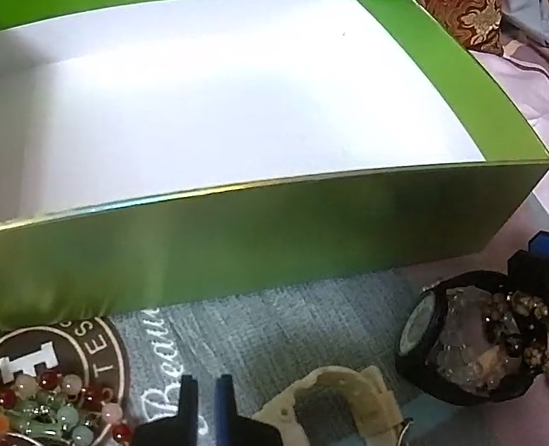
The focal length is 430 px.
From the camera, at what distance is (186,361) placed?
163 millimetres

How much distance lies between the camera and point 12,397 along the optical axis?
0.124 metres

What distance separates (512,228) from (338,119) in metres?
0.123

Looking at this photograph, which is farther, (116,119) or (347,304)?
(116,119)

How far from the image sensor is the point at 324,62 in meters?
0.292

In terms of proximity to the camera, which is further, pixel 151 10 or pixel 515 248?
pixel 151 10

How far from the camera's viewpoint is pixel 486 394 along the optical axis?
0.156 meters

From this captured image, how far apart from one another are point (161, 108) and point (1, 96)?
0.115 m

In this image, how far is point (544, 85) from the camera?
0.326 metres

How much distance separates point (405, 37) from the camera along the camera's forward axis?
0.251m

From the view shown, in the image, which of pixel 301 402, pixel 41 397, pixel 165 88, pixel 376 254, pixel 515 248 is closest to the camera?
pixel 41 397

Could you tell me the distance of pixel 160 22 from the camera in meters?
0.270

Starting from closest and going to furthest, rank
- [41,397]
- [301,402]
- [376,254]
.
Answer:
[41,397], [301,402], [376,254]

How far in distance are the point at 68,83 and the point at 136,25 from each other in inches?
2.41

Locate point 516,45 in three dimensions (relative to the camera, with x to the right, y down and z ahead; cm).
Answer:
(26.7, -19.7, 38.8)

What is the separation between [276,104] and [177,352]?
0.162 metres

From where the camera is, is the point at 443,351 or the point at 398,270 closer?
the point at 443,351

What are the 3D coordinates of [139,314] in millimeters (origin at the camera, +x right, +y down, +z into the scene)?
(-57, 38, 172)

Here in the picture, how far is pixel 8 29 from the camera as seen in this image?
231mm

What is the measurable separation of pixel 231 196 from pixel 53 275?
0.067m

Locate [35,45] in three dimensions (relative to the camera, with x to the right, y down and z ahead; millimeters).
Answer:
(-158, -130, 249)

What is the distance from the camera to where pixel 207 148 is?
23.2 centimetres

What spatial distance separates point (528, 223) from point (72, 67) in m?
0.314
